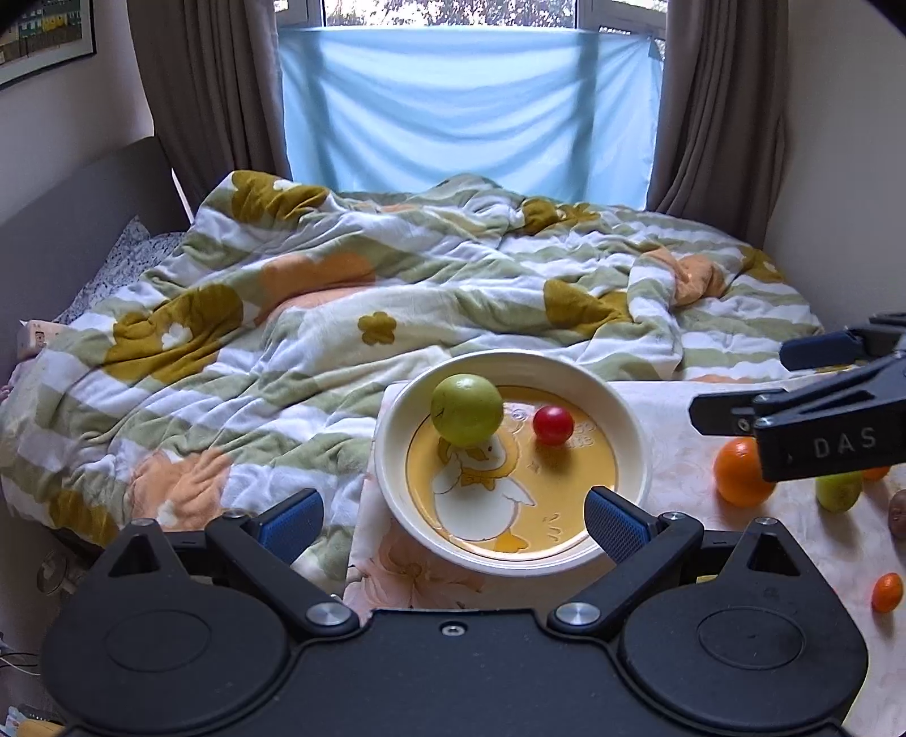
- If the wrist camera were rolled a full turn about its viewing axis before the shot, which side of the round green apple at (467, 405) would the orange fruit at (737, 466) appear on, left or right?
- Right
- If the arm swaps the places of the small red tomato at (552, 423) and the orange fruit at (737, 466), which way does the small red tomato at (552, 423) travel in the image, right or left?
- Right
